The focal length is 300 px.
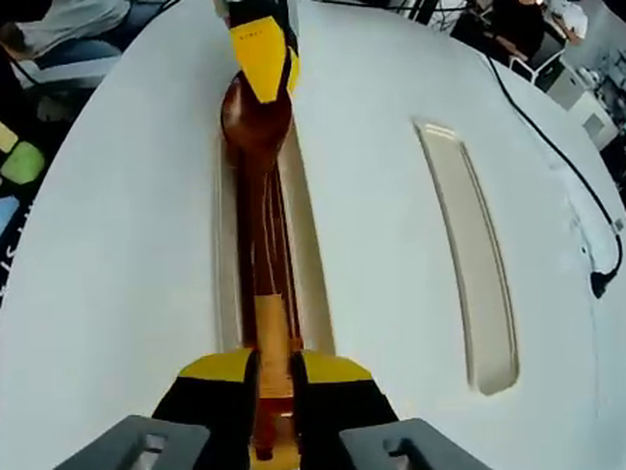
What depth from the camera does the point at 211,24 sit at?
0.269 meters

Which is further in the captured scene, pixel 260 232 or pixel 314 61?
pixel 314 61

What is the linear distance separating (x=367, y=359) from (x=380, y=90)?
0.821ft

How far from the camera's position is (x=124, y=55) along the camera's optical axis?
213 millimetres

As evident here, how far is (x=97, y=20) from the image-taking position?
1.508 ft

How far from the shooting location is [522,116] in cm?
37.6

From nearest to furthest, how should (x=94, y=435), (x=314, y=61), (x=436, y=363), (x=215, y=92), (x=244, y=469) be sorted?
(x=244, y=469) → (x=94, y=435) → (x=436, y=363) → (x=215, y=92) → (x=314, y=61)

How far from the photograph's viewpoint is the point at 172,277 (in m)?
0.144

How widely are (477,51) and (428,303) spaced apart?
0.623 meters

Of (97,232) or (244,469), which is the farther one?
(97,232)

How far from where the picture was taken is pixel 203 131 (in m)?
0.192

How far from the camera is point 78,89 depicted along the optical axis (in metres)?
0.286

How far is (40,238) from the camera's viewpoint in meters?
0.125

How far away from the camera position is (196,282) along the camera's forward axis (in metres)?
0.147

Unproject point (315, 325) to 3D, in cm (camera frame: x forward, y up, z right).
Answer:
(15.4, -4.8, 0.2)

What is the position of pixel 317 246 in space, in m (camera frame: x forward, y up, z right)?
(0.175, -0.007, 0.003)

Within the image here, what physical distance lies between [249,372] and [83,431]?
0.363 feet

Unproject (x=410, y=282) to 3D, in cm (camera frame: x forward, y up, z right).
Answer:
(18.2, -3.0, 6.2)

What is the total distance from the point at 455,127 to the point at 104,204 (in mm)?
331

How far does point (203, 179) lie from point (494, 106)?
0.423 m

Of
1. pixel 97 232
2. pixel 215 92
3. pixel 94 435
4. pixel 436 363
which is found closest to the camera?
pixel 94 435

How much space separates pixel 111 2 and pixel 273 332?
2.917 feet

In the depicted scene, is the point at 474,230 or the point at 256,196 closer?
the point at 256,196
